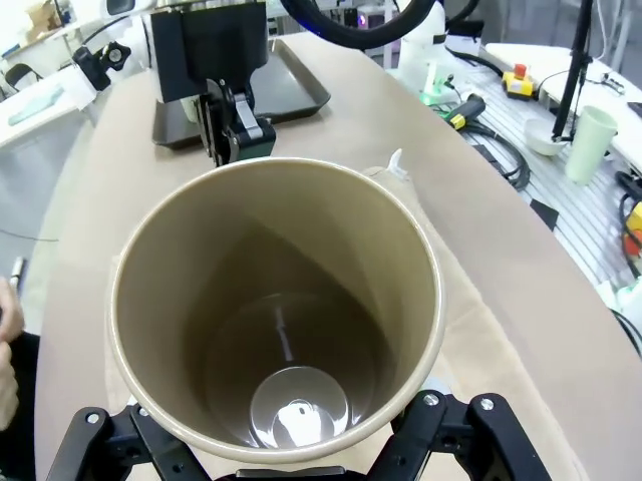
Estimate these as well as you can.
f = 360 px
* **3D dist the spot at pixel [383, 142] to the spot at pixel [594, 364] (inches):** 15
* **proximity winner the spot at pixel [594, 364] vs the spot at pixel [217, 235]:** spot at pixel [217, 235]
* **the spot at pixel [87, 434] camera depth (inches):** 3
